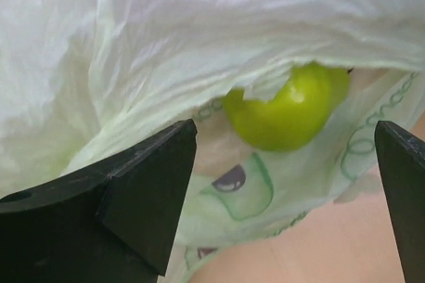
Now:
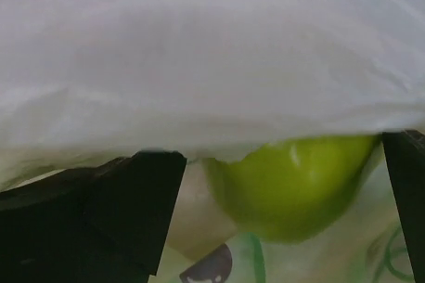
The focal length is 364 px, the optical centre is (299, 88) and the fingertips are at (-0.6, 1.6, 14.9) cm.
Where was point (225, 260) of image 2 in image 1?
[241, 172]
